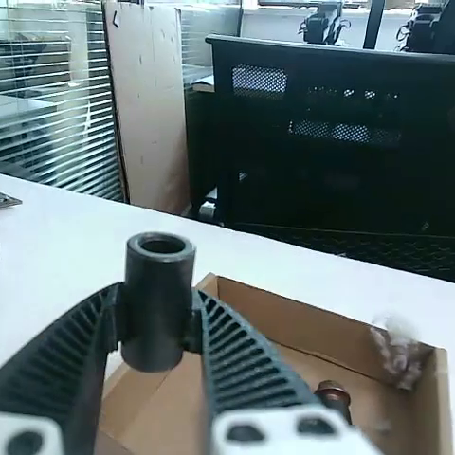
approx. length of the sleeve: 0.042 m.
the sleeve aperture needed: 0.020 m.
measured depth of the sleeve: 0.118 m.
